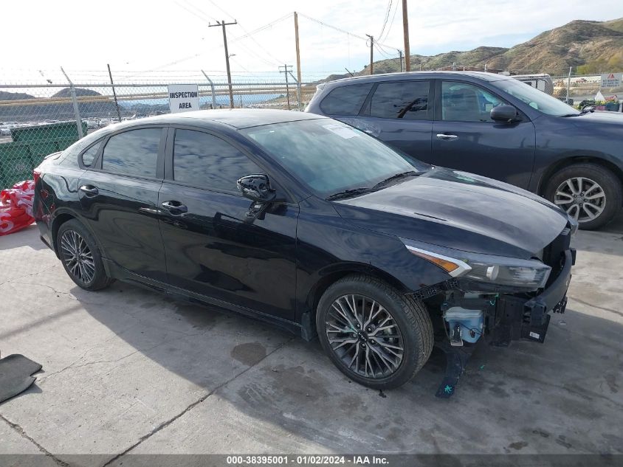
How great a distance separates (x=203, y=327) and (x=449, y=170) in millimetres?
2467

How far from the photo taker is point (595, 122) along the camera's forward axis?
17.6 feet

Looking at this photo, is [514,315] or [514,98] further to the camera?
[514,98]

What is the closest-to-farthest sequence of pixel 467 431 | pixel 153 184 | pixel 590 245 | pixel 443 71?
1. pixel 467 431
2. pixel 153 184
3. pixel 590 245
4. pixel 443 71

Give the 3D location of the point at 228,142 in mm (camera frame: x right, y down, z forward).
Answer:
(-585, -645, 3394)

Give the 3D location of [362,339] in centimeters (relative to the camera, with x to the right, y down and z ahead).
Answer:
(31, 64, 292)

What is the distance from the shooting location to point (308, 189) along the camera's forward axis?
309 centimetres

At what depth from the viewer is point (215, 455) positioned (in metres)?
2.50

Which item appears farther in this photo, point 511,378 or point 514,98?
point 514,98

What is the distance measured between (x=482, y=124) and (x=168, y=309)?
4144 mm

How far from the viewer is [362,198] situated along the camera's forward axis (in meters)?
3.10

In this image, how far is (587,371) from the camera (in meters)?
3.04

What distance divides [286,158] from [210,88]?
9.61 meters

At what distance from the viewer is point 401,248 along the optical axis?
2653 mm

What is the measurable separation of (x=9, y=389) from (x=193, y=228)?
1.57 m

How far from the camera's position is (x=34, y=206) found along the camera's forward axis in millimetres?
4916

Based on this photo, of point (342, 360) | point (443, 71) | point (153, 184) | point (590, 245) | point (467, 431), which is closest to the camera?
point (467, 431)

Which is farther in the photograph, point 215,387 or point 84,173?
point 84,173

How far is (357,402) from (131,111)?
10.8 meters

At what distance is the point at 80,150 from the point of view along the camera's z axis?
4.49 meters

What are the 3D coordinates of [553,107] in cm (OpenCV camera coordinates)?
(292, -152, 582)

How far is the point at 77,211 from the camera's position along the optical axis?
4315 mm

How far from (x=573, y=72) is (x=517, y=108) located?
69843mm
